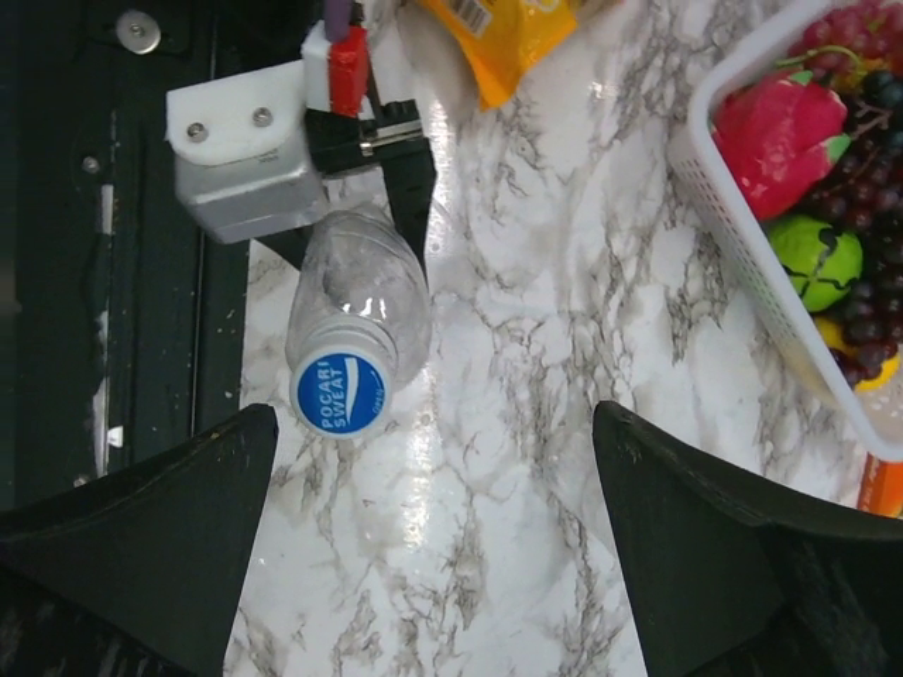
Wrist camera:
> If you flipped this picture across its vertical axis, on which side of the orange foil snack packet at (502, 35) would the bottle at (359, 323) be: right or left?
Right.
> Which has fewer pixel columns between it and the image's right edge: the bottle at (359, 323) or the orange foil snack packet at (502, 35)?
The orange foil snack packet.
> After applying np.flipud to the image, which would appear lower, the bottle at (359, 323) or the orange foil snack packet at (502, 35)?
The orange foil snack packet.
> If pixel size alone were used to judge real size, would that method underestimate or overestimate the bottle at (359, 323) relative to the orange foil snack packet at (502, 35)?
Overestimate.
